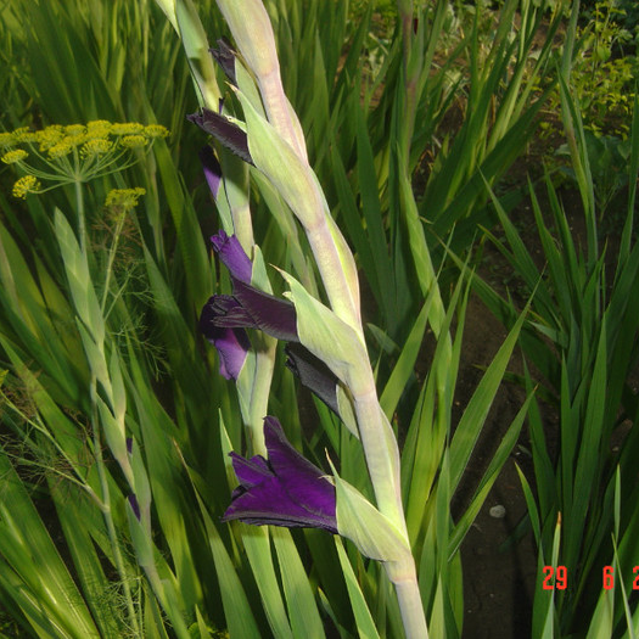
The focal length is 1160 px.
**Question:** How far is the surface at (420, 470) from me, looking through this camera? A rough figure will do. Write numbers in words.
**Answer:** Seven hundred ninety-five millimetres.

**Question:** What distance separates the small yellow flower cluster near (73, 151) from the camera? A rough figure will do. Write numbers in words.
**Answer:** Eight hundred thirty-eight millimetres.

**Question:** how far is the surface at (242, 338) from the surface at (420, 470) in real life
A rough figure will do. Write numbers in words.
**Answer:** Two hundred fifteen millimetres.

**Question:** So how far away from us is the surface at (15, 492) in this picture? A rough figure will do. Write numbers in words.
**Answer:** Eight hundred seventy-six millimetres.

